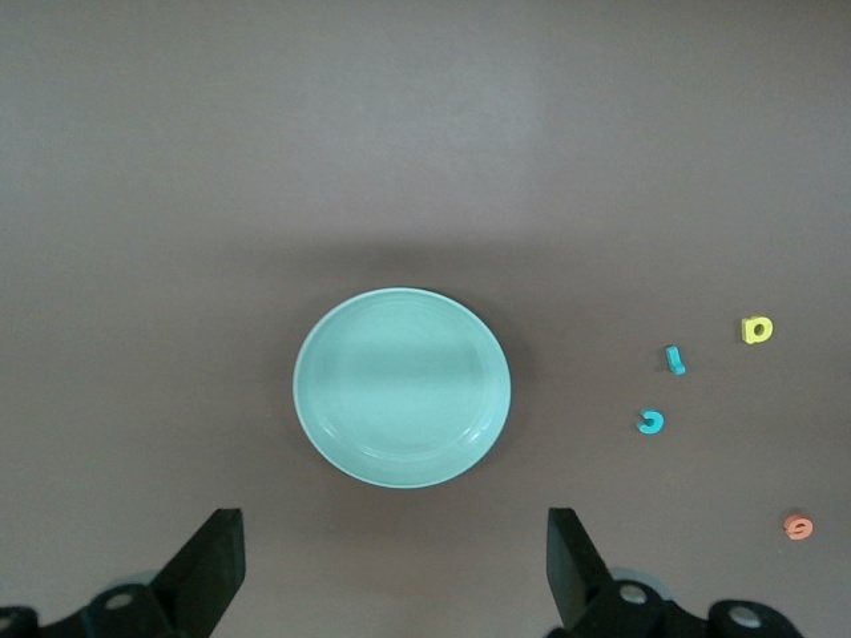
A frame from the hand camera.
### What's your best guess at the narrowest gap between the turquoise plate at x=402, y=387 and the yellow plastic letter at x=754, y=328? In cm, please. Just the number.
22.2

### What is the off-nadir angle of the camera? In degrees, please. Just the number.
15

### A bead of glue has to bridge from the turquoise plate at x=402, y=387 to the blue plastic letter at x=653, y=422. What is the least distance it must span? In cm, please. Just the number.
13.5

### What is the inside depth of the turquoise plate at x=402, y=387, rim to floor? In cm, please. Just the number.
1.9

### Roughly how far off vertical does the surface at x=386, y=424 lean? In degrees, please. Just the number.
89

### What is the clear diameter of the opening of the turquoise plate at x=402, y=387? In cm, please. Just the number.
18.6

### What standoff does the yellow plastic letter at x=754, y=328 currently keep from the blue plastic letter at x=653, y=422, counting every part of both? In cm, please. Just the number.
10.2

